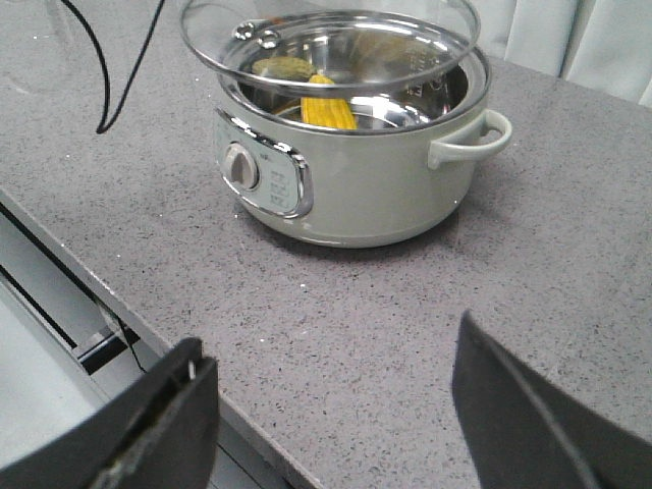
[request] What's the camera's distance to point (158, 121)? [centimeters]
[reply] From the viewpoint of this photo, point (158, 121) is 62 centimeters away.
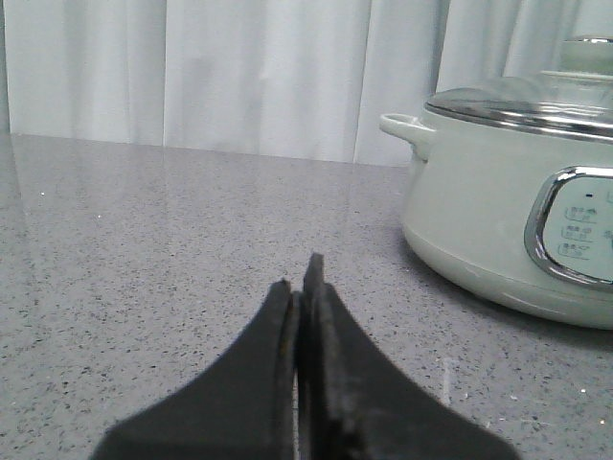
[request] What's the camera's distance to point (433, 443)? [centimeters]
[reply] From the viewpoint of this photo, point (433, 443) is 6 centimeters away.
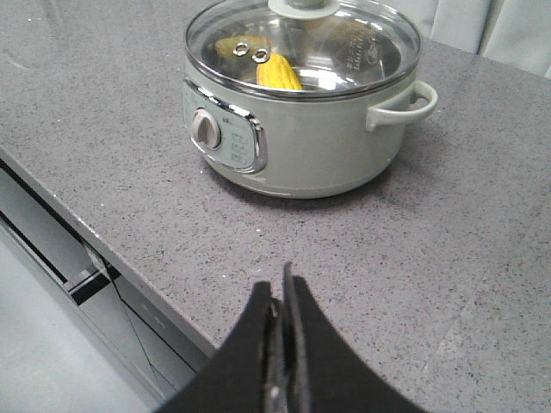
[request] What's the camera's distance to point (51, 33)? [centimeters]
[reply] From the viewpoint of this photo, point (51, 33) is 75 centimeters away.
